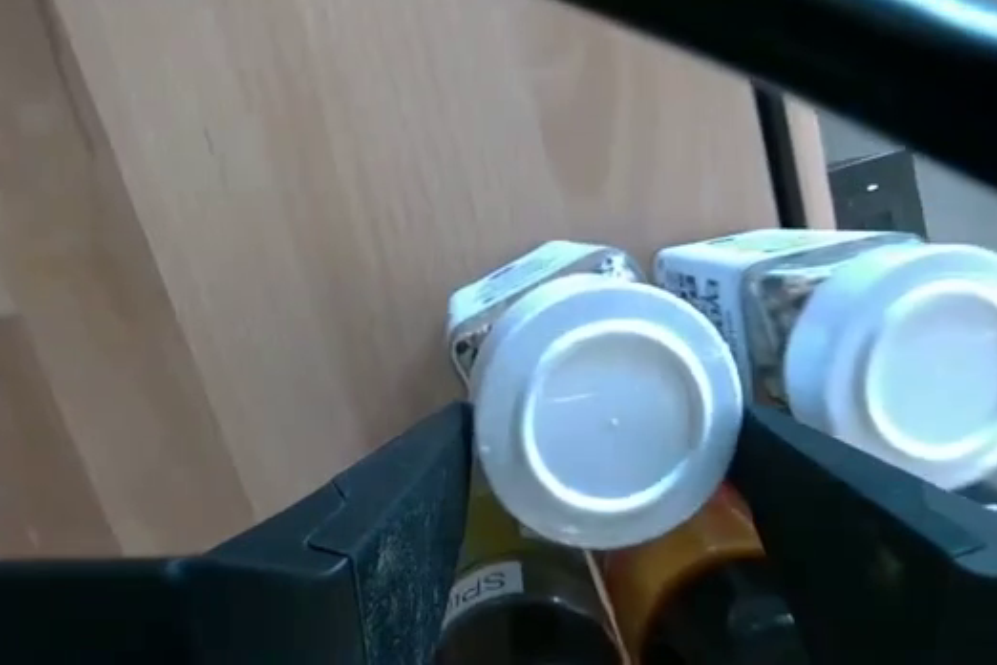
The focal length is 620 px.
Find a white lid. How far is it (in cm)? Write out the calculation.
Pixel: (604, 377)
Edges: (606, 278), (606, 547)
Size in the image = 547 - 278 = 269 px
True size: about 4.4 cm
Distance from the camera = focal length * true size / size in the image = 620 * 4.4 / 269 = 10.1 cm
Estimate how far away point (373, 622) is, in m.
0.06
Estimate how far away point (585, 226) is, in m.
0.20
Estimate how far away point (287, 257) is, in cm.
19.0
